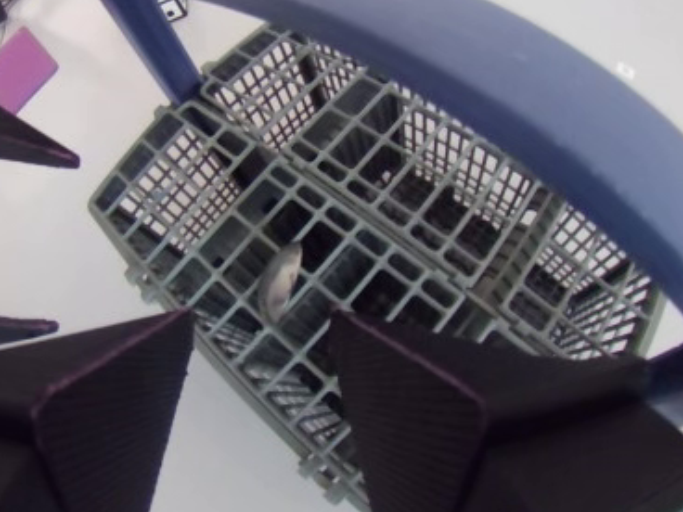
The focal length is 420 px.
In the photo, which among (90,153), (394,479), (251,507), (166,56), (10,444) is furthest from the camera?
(90,153)

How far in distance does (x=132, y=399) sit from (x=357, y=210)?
102 millimetres

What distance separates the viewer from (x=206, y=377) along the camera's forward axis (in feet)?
0.842

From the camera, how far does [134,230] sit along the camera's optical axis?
0.541 ft

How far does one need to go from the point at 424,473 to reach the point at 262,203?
4.75 inches

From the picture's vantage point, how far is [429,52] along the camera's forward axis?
47 mm

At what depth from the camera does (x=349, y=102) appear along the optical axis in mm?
172

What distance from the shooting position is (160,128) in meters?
0.173

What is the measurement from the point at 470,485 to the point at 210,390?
0.748 ft

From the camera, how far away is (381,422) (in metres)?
0.097

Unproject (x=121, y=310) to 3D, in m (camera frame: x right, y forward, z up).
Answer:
(-0.160, 0.281, -0.044)

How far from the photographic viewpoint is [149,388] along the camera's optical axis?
85 millimetres

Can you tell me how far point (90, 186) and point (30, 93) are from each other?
22.8 centimetres

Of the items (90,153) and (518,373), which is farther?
(90,153)

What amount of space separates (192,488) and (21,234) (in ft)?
0.952

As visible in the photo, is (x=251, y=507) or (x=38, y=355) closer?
(x=38, y=355)

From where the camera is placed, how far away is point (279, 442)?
23.8 cm

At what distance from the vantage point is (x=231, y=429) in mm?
244

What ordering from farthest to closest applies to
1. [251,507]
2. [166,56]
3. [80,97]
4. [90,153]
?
[80,97] > [90,153] > [251,507] > [166,56]

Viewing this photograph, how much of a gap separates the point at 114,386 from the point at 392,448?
0.203ft

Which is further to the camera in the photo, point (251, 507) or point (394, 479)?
point (251, 507)

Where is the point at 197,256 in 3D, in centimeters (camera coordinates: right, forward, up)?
(-5.4, 15.2, -0.1)

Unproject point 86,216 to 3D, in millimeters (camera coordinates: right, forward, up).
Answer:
(-219, 316, 31)
